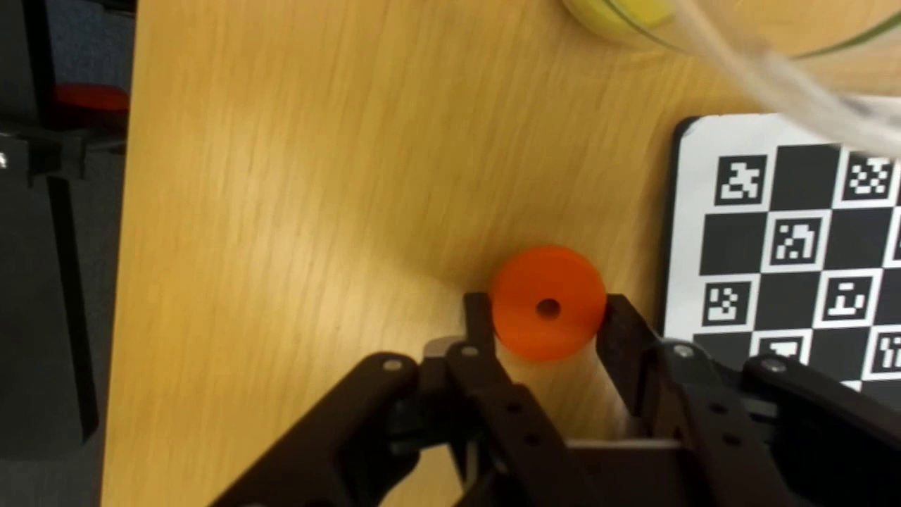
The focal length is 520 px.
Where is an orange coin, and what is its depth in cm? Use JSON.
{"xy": [549, 274], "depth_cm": 15.4}
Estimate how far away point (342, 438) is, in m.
0.094
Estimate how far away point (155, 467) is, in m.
0.192
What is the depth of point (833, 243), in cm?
16.4
